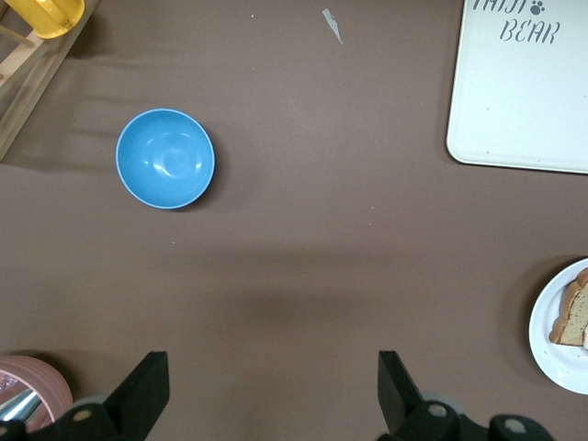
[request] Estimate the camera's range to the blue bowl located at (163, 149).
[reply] 52.5 cm
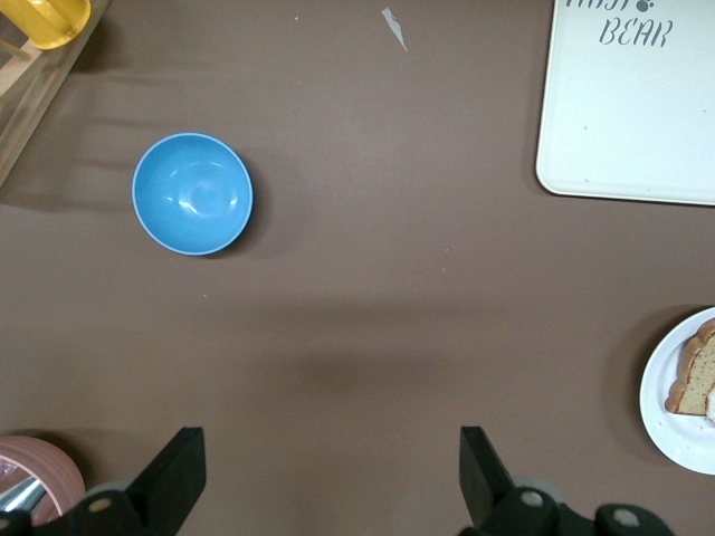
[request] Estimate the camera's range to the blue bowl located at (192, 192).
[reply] 52.6 cm
